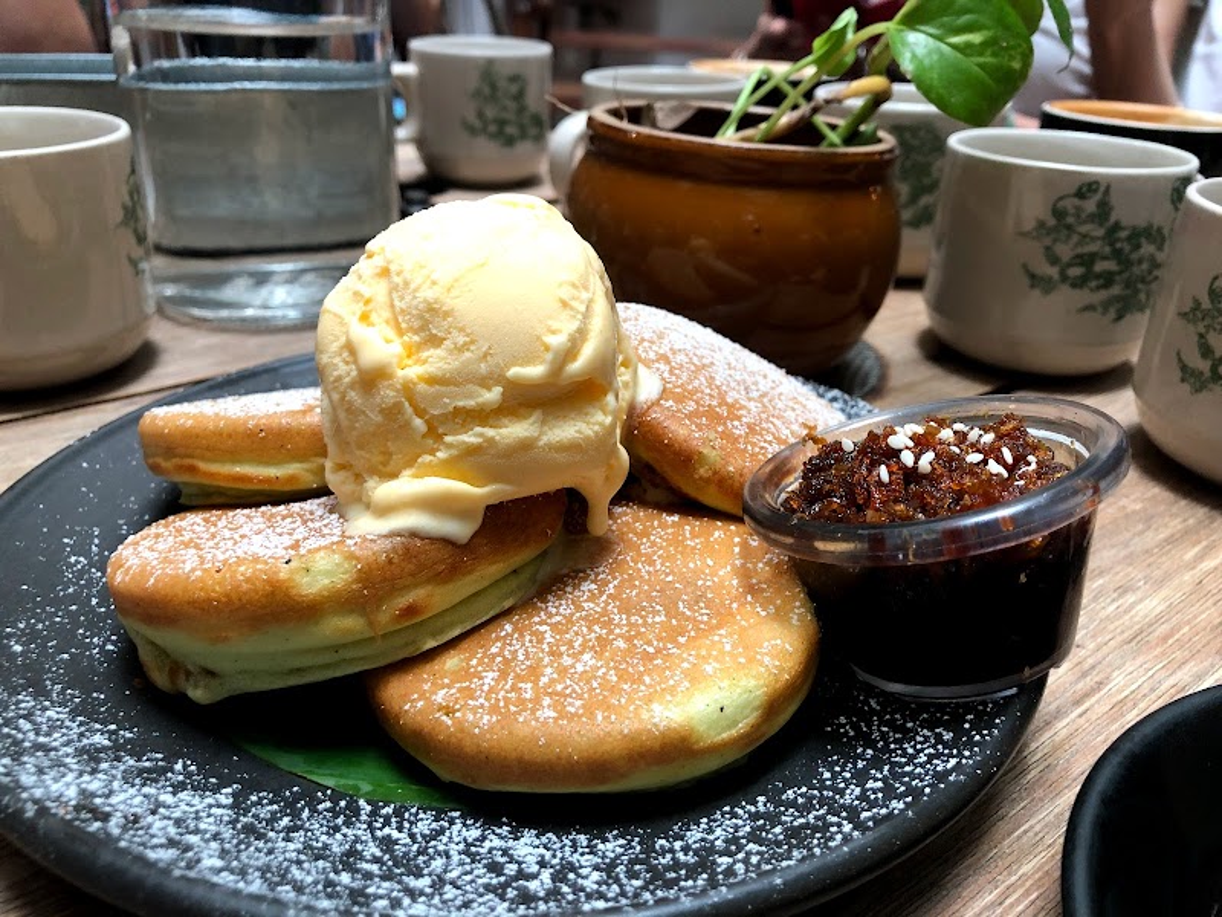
Can the hand, opened 2 inches, get around the white ceramic cup seen at 1050,246?
Nope.
Longest side of the brown glazed pot seen at 743,231 — how long? Report lengths in inches. Tell me briefly.
I make the brown glazed pot seen at 743,231 about 3.6 inches.
open gripper how much for the vanilla ice cream scoop seen at 471,369? Report lengths in inches. Tell me briefly.
Approximately 2.6 inches.
Measure the width of the stack of pancakes seen at 504,598 from the image. Report lengths in inches. Tell me briefly.
5.1 inches, roughly.
